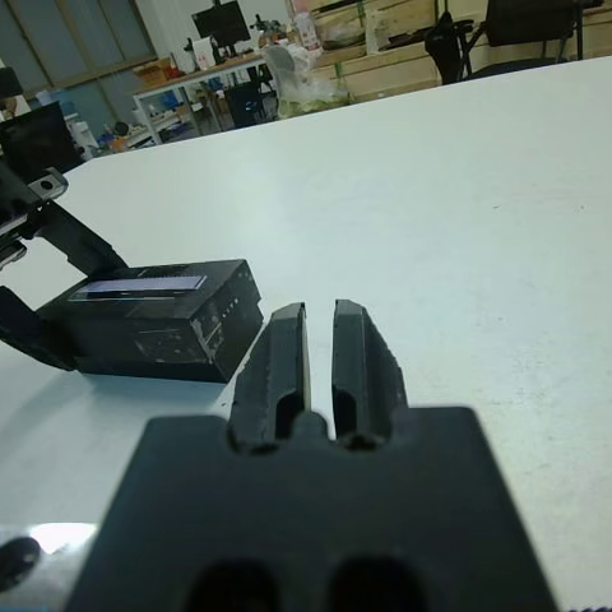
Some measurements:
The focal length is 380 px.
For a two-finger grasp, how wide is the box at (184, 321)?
Approx. 6 centimetres

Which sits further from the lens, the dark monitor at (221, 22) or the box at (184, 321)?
The dark monitor

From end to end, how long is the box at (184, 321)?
Approx. 10 centimetres

